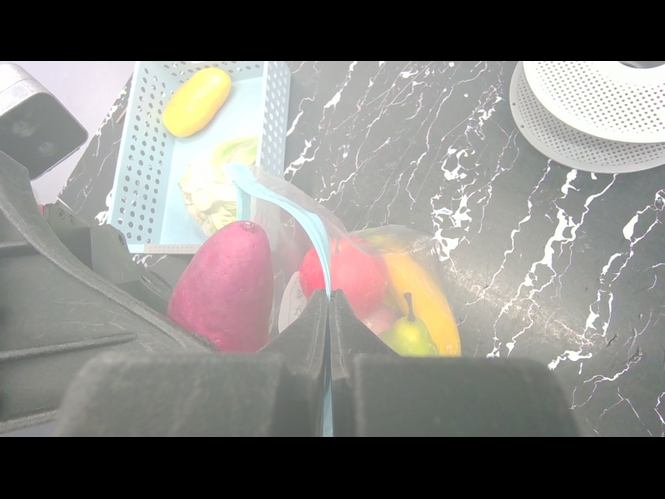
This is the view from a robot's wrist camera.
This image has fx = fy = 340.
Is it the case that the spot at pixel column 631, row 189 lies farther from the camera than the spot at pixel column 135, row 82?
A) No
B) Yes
A) No
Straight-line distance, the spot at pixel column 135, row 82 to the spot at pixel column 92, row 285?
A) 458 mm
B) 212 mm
A) 458 mm
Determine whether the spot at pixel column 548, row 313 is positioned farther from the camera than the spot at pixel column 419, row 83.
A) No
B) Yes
A) No
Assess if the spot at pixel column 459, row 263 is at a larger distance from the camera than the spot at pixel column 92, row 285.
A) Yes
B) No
A) Yes
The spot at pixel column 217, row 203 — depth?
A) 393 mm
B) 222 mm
A) 393 mm
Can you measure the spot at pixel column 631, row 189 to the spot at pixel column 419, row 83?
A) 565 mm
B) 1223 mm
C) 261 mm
C) 261 mm
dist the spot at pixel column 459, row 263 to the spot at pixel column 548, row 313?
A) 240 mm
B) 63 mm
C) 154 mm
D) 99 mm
D) 99 mm
